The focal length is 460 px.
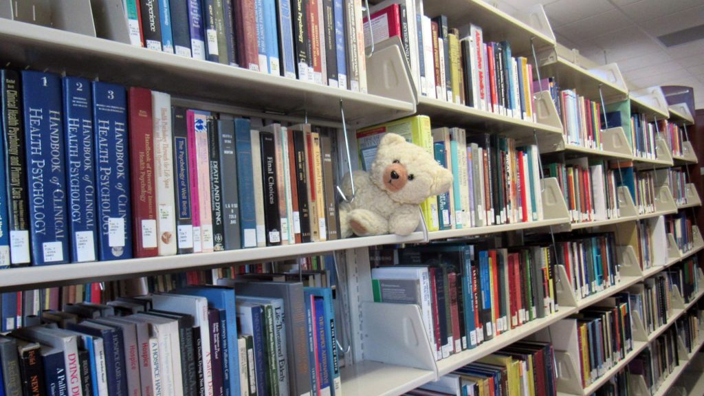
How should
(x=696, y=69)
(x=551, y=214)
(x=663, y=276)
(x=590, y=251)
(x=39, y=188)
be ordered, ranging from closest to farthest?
(x=39, y=188), (x=551, y=214), (x=590, y=251), (x=663, y=276), (x=696, y=69)

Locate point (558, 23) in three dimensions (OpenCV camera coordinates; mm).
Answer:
(1570, -1324, 3523)

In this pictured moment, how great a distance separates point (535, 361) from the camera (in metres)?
1.68

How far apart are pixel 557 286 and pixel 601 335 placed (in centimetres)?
48

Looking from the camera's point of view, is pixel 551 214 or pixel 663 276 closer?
pixel 551 214

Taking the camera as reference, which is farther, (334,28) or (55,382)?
(334,28)

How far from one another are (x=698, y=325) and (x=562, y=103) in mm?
3194

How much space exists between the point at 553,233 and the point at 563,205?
29 cm

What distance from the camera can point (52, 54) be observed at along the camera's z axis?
71 centimetres

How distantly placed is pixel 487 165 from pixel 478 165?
0.06m

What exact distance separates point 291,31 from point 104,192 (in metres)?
0.52

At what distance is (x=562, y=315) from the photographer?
5.94ft

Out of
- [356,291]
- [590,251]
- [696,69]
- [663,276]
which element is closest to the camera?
[356,291]

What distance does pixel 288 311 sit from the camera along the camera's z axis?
95cm

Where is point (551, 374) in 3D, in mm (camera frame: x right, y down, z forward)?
(750, 665, 1748)

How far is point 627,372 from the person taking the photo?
2600mm

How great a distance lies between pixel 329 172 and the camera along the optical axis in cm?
106

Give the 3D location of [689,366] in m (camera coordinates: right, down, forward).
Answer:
(2.95, 1.48, 4.05)

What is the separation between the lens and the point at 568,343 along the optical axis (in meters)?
1.90

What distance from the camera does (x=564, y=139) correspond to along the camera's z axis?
195cm

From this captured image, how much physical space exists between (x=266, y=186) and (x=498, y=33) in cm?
134

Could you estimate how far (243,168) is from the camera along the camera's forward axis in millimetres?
891

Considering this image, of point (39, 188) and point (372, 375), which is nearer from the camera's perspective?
point (39, 188)
